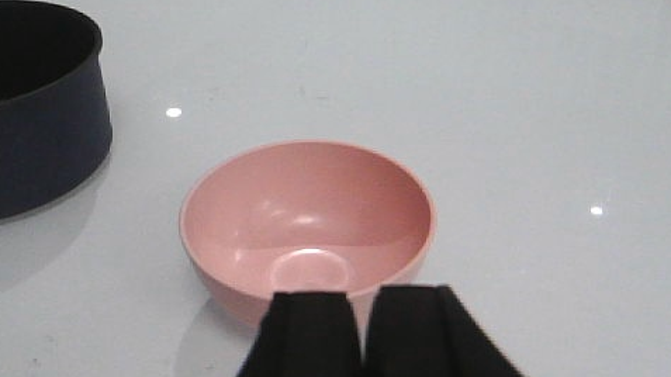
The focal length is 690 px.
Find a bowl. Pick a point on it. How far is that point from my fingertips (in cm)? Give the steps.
Where the fingertips would meet: pixel (364, 340), depth ≈ 11.7 cm
Bowl: pixel (296, 215), depth ≈ 41.7 cm
Forward = object depth − fingertip depth = 41.7 − 11.7 = 30.0 cm
Right of the fingertips ≈ -3.3 cm
Down from the fingertips ≈ 0.7 cm
Total distance = √(forward² + right² + down²) = √(30.0² + (-3.3)² + 0.7²) = 30.2 cm
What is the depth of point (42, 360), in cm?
35.5
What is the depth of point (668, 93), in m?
0.601
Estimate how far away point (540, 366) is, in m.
0.359
